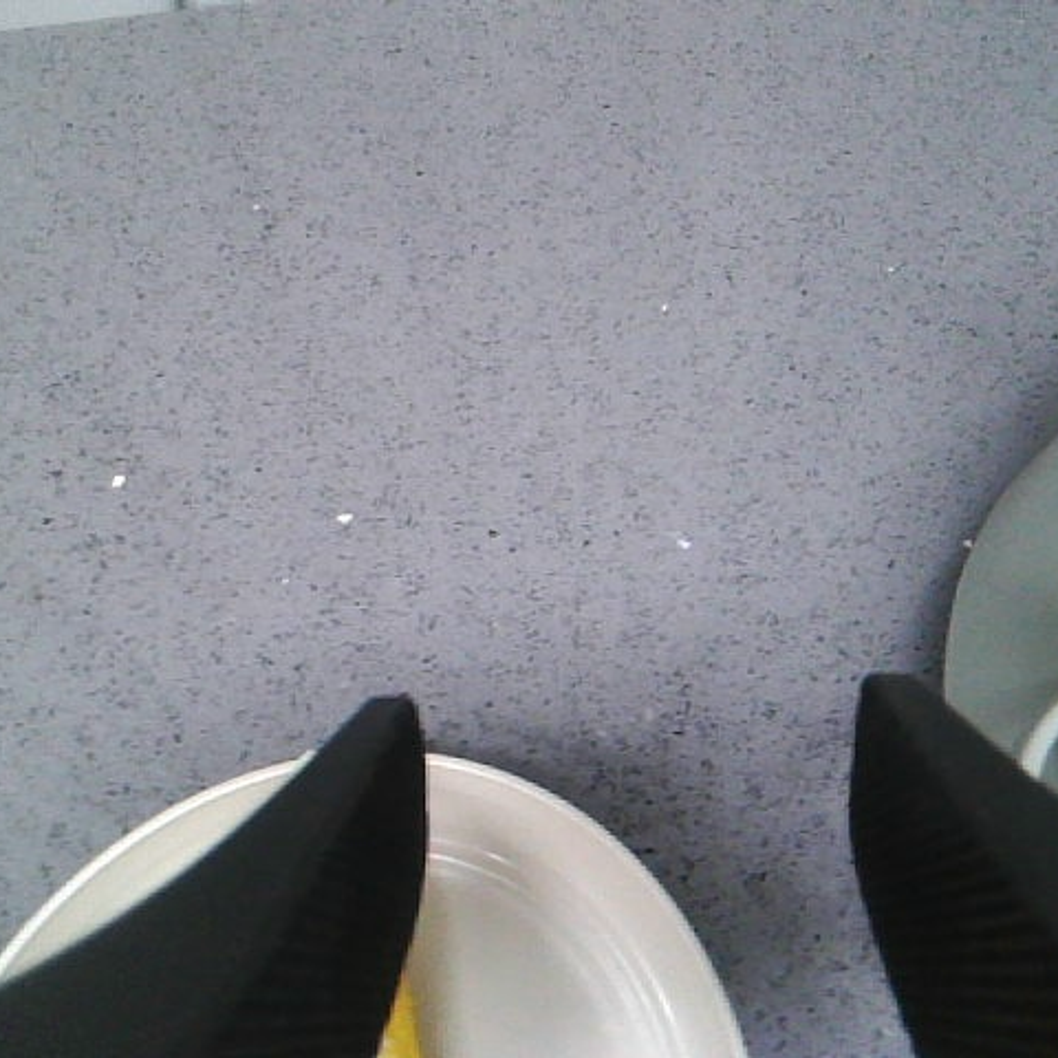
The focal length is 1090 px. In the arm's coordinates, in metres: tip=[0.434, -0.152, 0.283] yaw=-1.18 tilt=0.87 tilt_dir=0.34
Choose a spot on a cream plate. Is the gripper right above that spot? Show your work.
Cream plate: pixel (554, 948)
Going straight down, the gripper lands at: (572, 945)
Offset right in the picture ~ -0.004 m
Offset up in the picture ~ 0.000 m
Picture right, in the arm's axes = (cos(yaw), sin(yaw)) = (cos(-1.18), sin(-1.18)) = (0.381, -0.925)
Picture up, in the arm's axes = (-sin(yaw), cos(yaw)) = (0.925, 0.381)
Move = offset right * picture right + offset up * picture up = -0.004 * (0.381, -0.925) + 0.000 * (0.925, 0.381) = (-0.002, 0.004) m
Target = tip + move = (0.434, -0.152) + (-0.002, 0.004) = (0.432, -0.148) m
Length of the move = sqrt((-0.002)**2 + 0.004**2) = 0.004 m
Lined up (within 0.02 m)? 0.004 < 0.02, so yes
